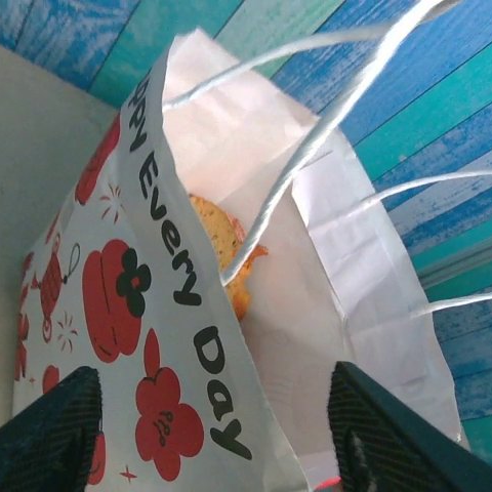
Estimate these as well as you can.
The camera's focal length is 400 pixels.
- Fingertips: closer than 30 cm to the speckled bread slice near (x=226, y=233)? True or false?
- True.
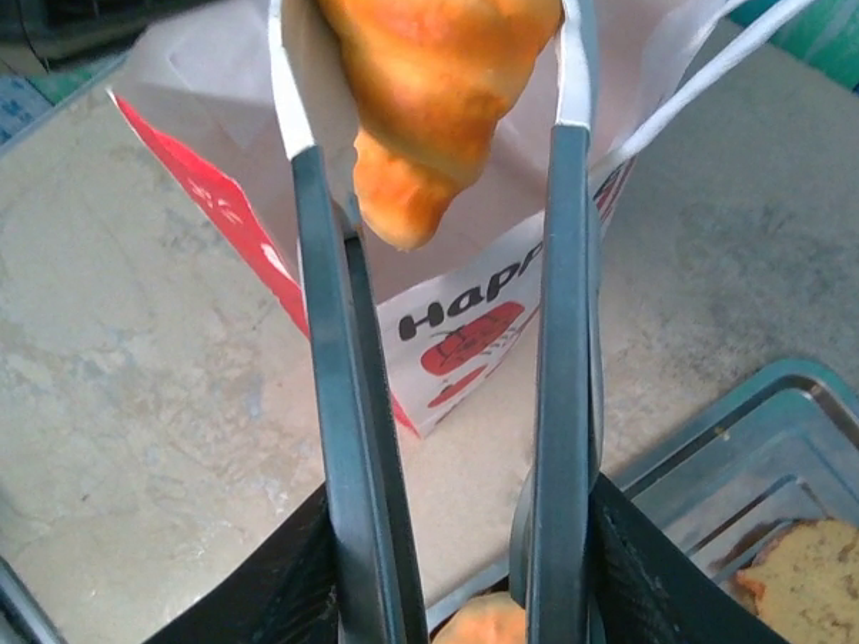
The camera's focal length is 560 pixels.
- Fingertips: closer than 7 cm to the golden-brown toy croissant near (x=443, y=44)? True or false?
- False.
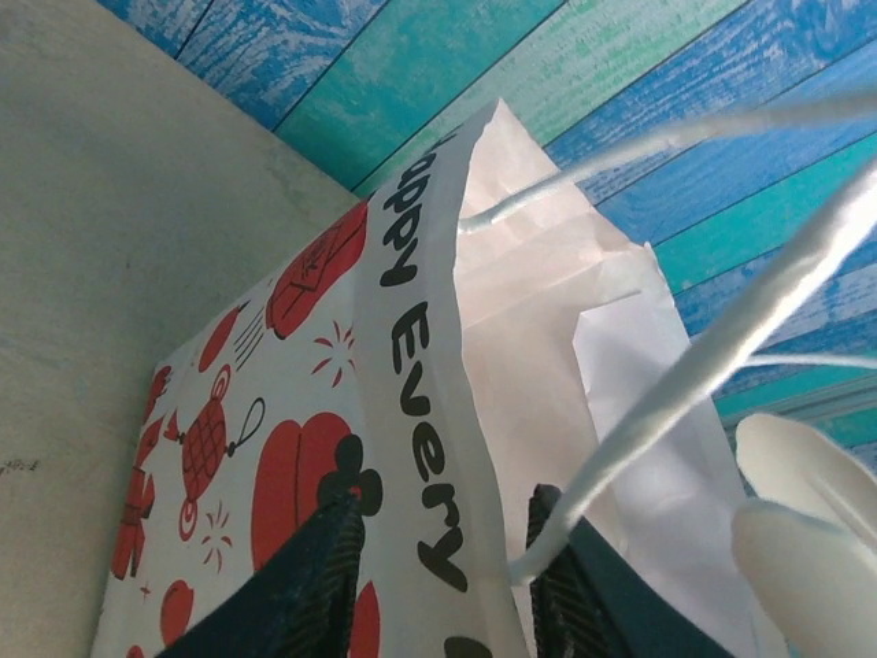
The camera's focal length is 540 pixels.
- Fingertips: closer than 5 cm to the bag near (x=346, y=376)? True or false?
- False.
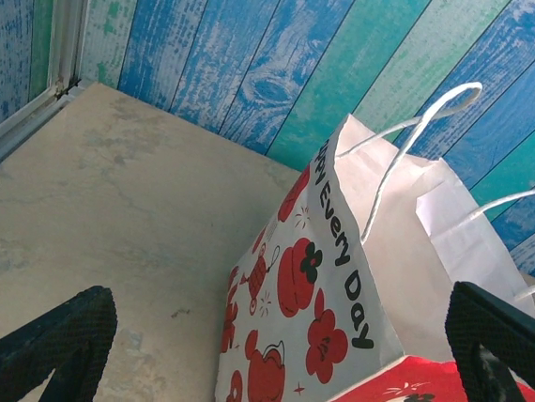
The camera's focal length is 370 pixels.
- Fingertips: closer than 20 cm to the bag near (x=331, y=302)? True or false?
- True.
